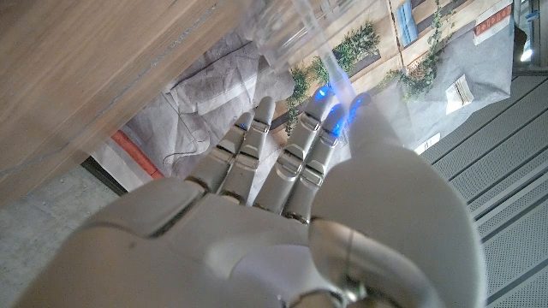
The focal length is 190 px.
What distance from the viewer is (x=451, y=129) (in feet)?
2.812

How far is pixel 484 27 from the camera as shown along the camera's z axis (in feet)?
2.404

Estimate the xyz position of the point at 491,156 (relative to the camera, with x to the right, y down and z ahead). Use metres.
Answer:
(1.559, -0.031, 1.384)

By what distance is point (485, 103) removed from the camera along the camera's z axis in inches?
33.02

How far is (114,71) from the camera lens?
29.1cm

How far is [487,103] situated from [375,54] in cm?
61.2

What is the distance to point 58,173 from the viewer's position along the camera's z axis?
54.5 centimetres

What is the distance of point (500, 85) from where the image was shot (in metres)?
0.853

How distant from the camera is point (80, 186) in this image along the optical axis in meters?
0.637

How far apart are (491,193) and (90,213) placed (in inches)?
82.15

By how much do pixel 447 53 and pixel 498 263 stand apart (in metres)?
1.082

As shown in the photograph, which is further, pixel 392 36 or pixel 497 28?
pixel 497 28

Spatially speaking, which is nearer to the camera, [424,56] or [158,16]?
[158,16]

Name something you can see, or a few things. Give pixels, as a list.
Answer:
- translucent pipette [336, 75]

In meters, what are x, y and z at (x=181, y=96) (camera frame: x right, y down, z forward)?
(-0.322, -0.201, 0.642)

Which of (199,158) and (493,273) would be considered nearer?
(199,158)

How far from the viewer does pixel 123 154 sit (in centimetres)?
67.6

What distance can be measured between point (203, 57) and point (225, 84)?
97mm
